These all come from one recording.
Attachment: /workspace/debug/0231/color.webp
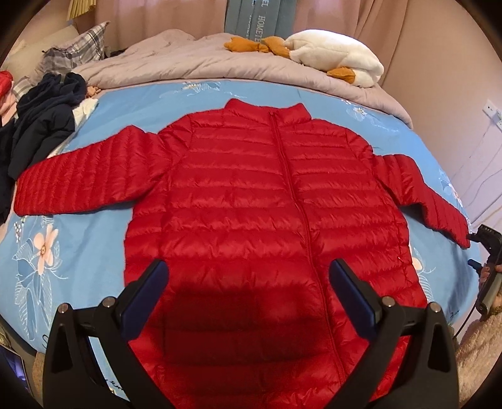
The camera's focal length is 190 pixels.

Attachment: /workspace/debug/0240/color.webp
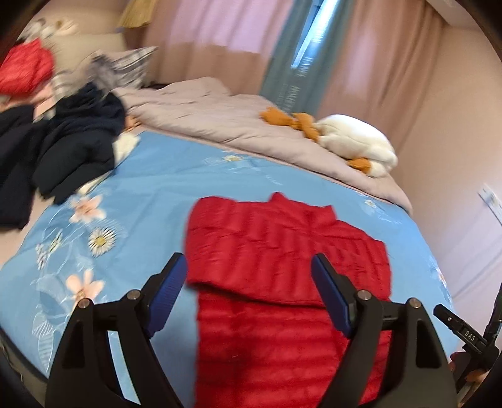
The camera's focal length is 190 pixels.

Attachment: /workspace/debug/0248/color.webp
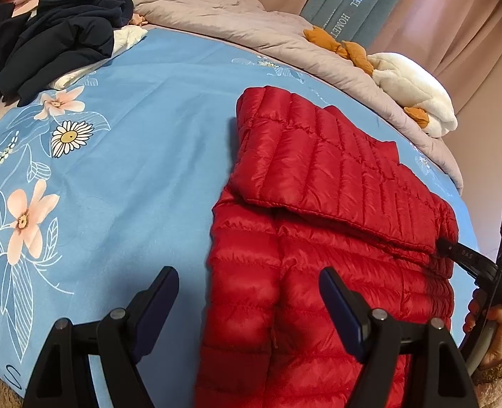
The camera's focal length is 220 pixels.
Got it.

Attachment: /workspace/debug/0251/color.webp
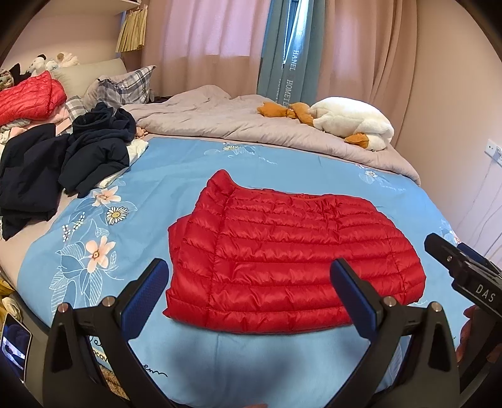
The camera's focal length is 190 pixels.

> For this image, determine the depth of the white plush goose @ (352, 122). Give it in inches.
30.6 inches
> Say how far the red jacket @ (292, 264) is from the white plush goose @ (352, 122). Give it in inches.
33.1 inches
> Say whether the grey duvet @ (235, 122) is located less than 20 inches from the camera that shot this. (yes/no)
no
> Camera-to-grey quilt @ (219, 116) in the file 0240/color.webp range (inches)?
30.2 inches
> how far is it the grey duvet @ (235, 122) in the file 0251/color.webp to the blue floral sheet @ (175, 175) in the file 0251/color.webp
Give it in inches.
16.3 inches
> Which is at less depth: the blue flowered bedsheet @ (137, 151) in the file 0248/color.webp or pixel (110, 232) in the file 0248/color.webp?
pixel (110, 232) in the file 0248/color.webp
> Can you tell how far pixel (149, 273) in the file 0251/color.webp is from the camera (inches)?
3.5 inches
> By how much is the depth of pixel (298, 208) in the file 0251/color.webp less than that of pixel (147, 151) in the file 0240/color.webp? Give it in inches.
7.6 inches
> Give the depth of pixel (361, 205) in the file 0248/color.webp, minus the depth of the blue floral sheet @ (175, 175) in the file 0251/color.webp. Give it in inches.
-12.5 inches
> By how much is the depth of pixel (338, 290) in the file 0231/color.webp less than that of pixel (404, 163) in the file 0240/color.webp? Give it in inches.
45.2 inches
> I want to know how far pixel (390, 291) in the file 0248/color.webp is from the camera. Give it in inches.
7.3 inches
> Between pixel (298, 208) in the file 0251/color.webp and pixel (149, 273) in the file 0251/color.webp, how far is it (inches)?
10.9 inches
